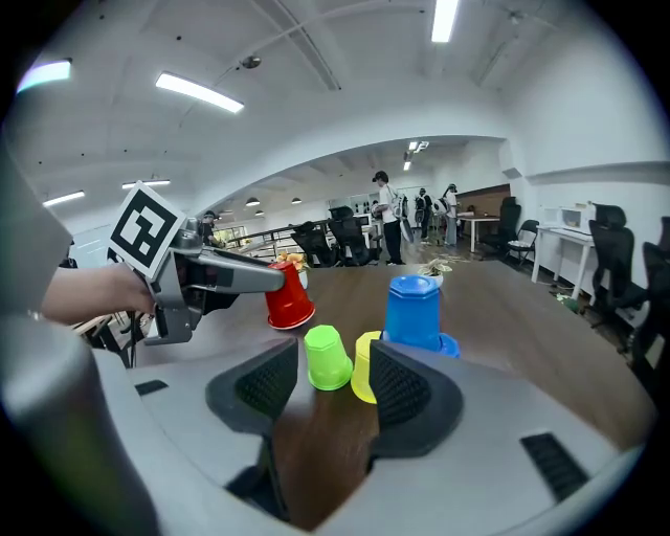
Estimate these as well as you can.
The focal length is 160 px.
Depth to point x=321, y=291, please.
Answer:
535 millimeters
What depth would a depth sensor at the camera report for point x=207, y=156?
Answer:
2957 millimeters
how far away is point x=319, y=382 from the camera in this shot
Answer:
199 millimeters
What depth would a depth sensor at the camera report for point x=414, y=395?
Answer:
54 millimeters
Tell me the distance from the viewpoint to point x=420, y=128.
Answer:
1816 millimeters
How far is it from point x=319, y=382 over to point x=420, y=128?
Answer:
3113 millimeters
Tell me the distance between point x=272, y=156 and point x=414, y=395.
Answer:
3740 millimeters
